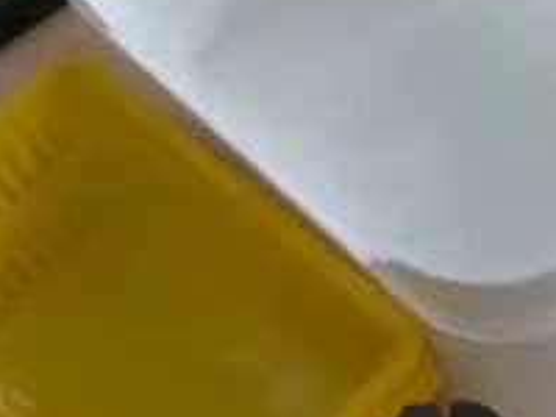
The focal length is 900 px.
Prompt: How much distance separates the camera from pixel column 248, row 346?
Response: 26.6 cm.

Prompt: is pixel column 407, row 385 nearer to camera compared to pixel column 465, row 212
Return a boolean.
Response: True

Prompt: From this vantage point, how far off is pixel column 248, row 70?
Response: 32.1 cm.

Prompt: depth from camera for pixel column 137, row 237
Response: 29.3 cm.

